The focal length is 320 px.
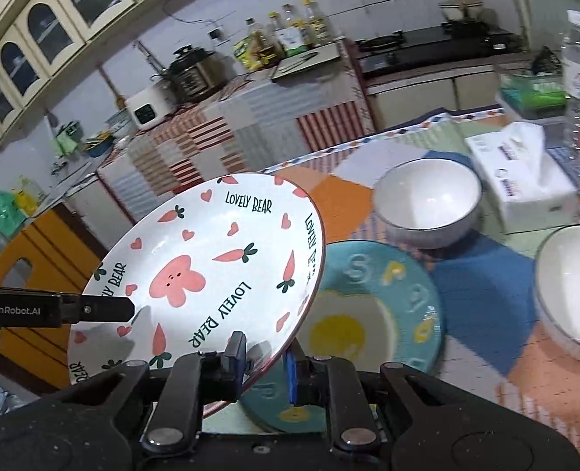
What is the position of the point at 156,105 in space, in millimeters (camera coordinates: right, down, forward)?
(-635, -658, 1436)

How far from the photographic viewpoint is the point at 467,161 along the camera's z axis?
406 mm

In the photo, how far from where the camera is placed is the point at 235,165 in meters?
1.443

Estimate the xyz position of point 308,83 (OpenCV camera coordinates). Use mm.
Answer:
(79, -580, 1156)

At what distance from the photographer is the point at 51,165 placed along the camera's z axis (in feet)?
6.456

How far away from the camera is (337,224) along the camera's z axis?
0.432 metres

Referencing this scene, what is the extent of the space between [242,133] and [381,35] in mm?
846

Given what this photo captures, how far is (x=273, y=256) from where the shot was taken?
0.191m

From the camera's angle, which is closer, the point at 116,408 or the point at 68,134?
the point at 116,408

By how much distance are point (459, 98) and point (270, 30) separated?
0.903m

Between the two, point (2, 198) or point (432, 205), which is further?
point (2, 198)

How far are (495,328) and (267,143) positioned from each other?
1238mm

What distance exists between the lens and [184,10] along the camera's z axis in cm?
130.8

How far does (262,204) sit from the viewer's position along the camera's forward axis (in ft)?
0.708

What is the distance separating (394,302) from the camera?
0.285 metres

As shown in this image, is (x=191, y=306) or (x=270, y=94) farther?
(x=270, y=94)

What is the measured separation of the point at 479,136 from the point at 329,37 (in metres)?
1.281

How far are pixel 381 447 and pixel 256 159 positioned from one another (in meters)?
1.419

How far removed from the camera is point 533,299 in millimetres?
240

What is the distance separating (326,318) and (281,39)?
143.1cm

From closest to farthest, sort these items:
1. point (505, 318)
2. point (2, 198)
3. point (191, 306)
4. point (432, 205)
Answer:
point (191, 306)
point (505, 318)
point (432, 205)
point (2, 198)

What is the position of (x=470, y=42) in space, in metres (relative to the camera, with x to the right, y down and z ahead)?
(0.719, -0.770, 0.982)

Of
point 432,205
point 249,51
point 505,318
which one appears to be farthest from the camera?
point 249,51
